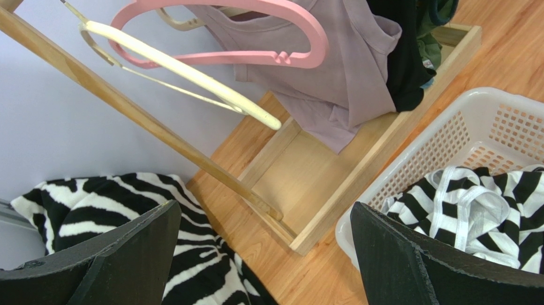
Should a centred tool travel away from or towards the right side of the frame to grab the striped fabric at pixel (493, 215)?
towards
If the striped fabric at pixel (493, 215) were pushed to the right in the image, would it end up nearer the photo's centre?
no
